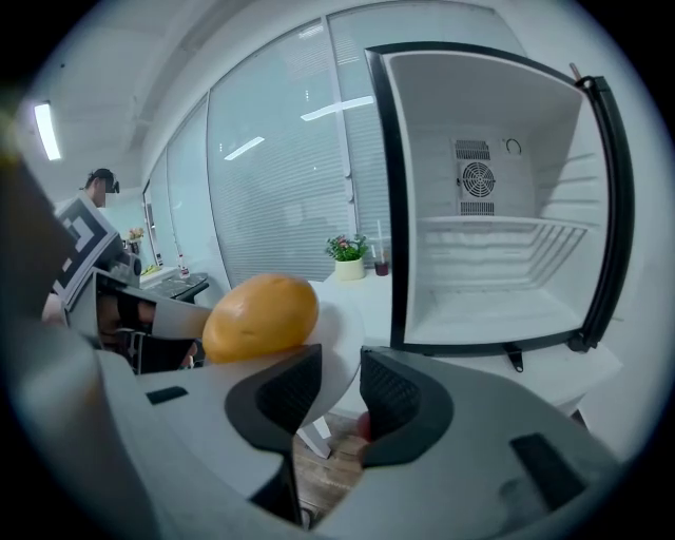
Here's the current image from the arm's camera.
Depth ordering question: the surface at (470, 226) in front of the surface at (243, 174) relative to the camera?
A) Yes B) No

A

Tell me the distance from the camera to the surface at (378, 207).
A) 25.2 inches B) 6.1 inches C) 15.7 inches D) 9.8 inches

A

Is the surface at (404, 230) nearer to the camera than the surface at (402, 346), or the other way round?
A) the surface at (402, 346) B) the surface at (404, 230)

B

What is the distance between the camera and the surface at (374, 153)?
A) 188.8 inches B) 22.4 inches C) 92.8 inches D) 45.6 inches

B

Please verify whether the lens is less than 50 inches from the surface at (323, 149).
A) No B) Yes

B

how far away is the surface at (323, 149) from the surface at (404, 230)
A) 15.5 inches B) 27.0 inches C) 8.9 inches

B

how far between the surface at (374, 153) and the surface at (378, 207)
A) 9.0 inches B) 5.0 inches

A

